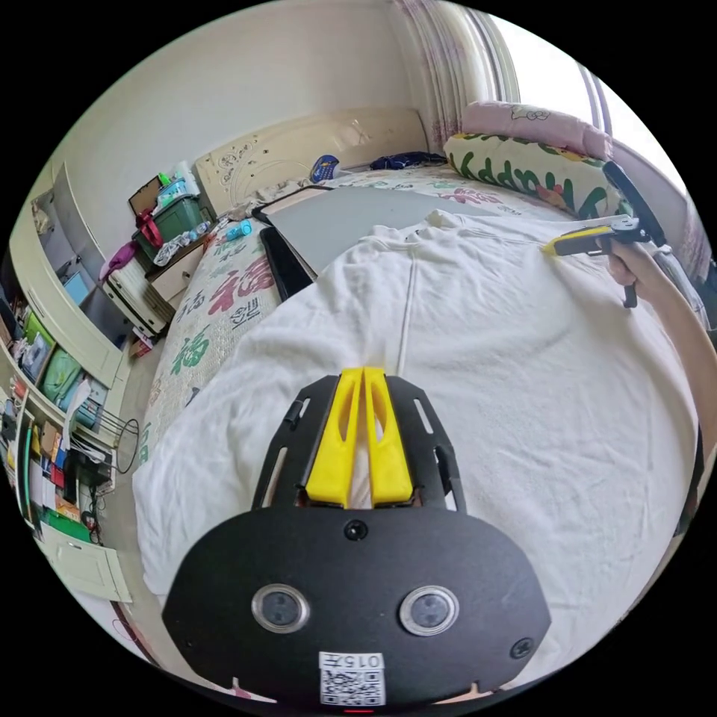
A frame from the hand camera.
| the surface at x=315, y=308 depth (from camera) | 0.309 metres. |
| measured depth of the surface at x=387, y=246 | 0.352 metres. |
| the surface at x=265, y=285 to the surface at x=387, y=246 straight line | 0.281 metres. |
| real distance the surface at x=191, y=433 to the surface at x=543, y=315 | 0.537 metres. |
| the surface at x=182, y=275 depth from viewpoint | 1.199 metres. |
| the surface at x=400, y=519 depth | 0.048 metres. |
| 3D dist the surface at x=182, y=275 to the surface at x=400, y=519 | 1.973 metres. |
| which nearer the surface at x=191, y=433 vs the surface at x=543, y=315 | The surface at x=543, y=315. |
